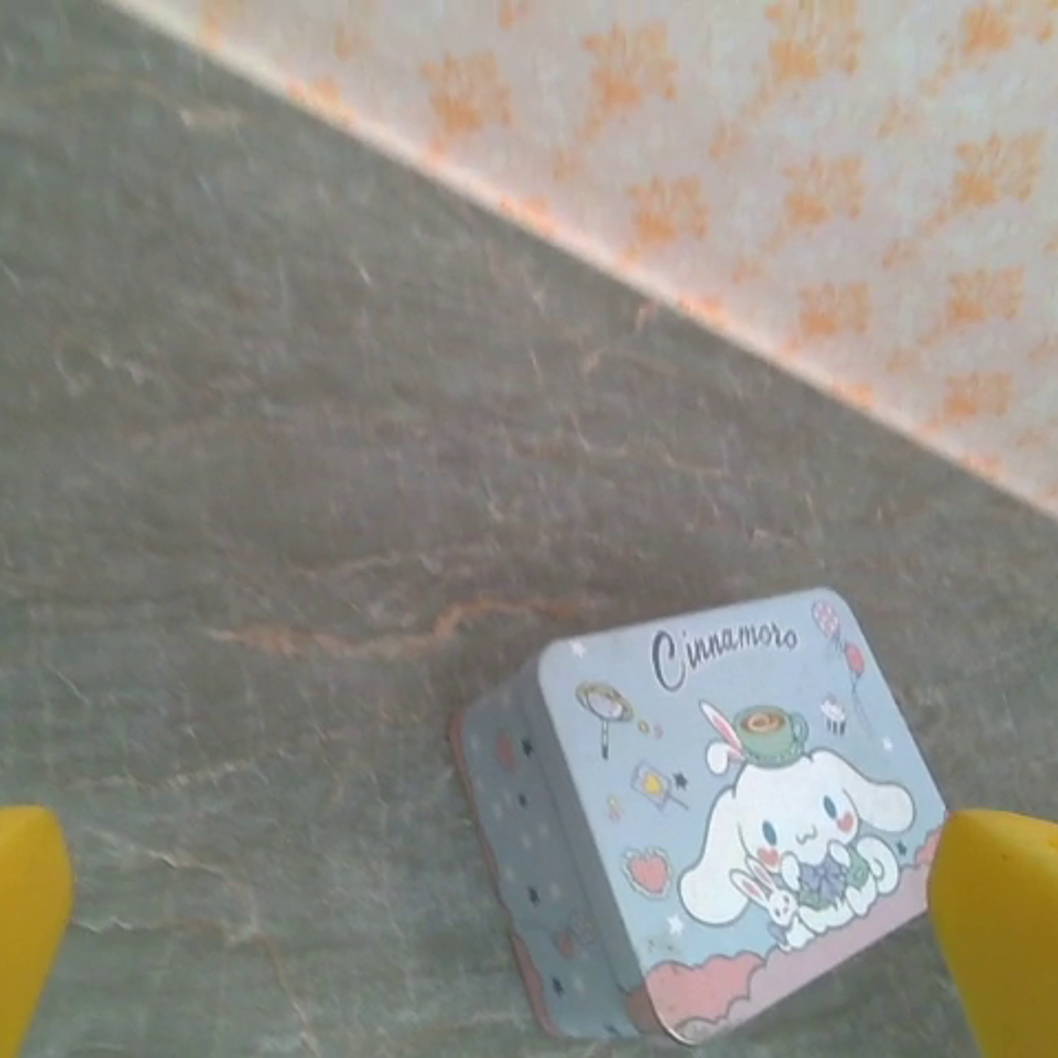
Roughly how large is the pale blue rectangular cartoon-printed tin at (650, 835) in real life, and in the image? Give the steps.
Real size ≈ 18.3 cm
Edge pixels: (494, 883), (918, 753)
Size in the image = √((918 - 494)² + (883 - 753)²) = 443 px
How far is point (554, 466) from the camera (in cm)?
44.5
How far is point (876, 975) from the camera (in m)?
0.39
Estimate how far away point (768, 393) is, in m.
0.57
